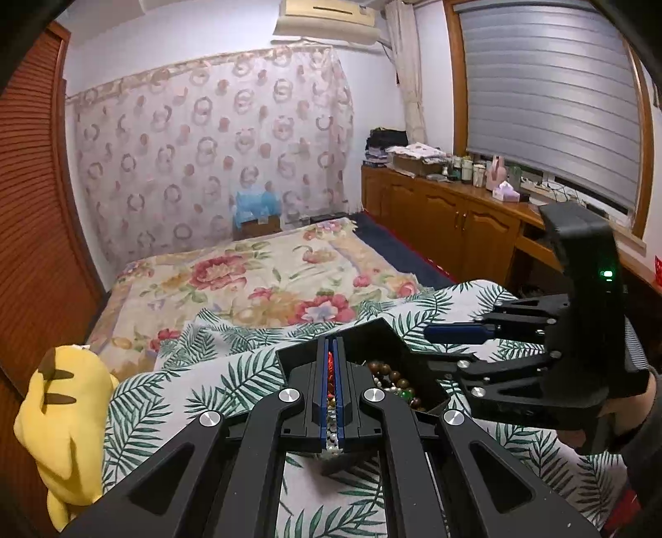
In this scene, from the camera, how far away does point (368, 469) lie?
0.615 feet

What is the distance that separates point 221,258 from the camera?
3.767 feet

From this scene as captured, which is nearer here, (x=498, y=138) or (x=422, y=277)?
(x=422, y=277)

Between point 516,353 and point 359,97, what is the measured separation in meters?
2.26

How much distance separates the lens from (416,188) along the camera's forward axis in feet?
5.29

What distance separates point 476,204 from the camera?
3.975ft

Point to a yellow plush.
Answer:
(61, 414)

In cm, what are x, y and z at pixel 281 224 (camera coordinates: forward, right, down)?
(205.8, -41.5, -47.9)

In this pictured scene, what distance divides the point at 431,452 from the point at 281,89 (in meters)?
2.16

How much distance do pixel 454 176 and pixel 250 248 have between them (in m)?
1.45

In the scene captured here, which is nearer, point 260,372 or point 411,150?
point 260,372

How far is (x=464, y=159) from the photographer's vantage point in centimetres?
150.3

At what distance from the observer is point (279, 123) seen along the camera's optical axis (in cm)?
167.7

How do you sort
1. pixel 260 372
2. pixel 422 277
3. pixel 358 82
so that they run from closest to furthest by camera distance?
pixel 260 372 → pixel 422 277 → pixel 358 82

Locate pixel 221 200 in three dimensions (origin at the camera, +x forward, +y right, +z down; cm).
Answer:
(178.7, -84.9, -63.2)

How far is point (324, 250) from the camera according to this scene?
119.8 cm

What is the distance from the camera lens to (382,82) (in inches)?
69.08

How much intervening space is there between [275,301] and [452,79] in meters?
2.02
